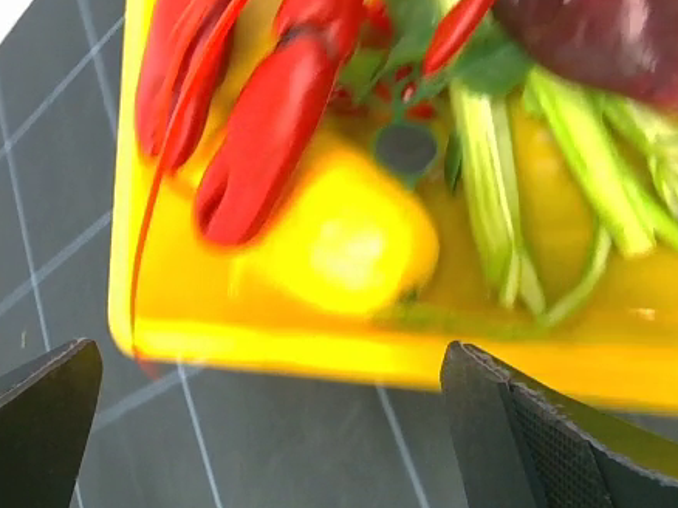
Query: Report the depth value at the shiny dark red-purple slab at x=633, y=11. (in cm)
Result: 15.9
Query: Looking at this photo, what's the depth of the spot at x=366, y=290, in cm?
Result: 19.6
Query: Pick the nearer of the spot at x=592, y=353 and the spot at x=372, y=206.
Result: spot at x=592, y=353
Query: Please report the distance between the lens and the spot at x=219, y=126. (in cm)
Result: 22.5
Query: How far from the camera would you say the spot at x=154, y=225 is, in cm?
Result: 24.7
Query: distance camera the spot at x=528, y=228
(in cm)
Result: 21.5
